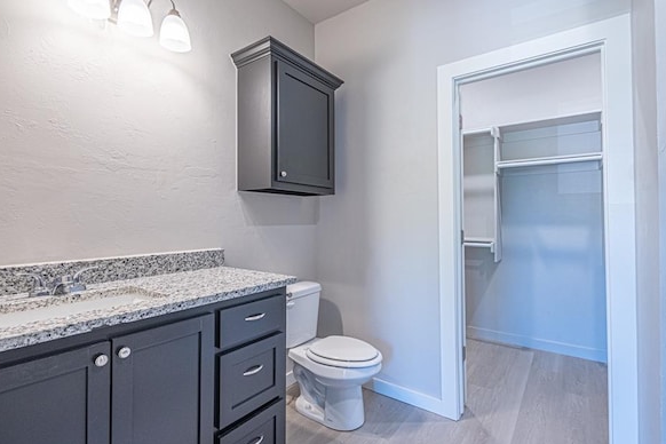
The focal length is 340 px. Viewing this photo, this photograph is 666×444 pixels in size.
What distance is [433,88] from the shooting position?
1.98 m

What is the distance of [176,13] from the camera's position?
61.2 inches

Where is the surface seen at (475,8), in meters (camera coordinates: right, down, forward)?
(0.79, -1.19, 1.84)

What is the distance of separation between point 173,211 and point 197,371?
0.83m

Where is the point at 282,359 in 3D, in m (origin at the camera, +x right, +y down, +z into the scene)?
(-0.21, 0.58, 1.45)

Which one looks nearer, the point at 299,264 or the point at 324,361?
the point at 324,361

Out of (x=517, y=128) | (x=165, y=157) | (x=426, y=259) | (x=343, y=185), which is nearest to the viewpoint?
(x=165, y=157)

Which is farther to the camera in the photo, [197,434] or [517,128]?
[517,128]

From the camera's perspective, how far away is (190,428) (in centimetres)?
114

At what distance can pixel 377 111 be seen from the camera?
221 centimetres

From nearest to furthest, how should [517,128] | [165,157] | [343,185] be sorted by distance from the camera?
[165,157] < [343,185] < [517,128]

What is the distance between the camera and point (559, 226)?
8.89 ft

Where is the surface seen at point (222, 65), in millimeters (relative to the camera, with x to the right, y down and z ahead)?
(-615, -874, 1904)

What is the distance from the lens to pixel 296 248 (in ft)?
7.77

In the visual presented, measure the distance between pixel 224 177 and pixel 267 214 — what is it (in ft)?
1.18

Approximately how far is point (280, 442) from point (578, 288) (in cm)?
252

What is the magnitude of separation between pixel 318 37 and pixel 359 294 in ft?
6.29

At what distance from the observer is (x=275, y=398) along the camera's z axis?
1.43 m

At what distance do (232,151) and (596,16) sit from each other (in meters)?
1.92

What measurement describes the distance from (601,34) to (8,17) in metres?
2.37

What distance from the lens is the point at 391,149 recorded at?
2153 millimetres

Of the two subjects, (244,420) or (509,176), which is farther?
(509,176)

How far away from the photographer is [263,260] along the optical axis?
212cm
